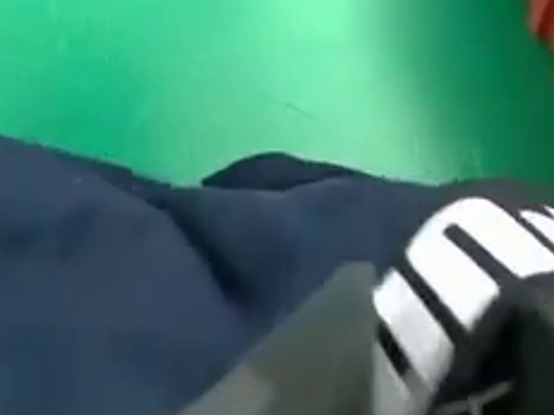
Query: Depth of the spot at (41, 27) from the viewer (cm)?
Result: It's roughly 42.3 cm from the lens.
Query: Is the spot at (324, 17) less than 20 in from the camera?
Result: Yep.
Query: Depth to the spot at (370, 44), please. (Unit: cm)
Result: Roughly 40.2 cm from the viewpoint.
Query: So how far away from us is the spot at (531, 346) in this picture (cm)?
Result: Looks like 8.8 cm.
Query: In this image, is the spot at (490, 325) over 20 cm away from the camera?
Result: Nope.
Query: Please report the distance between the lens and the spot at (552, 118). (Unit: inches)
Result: It's about 15.0 in away.
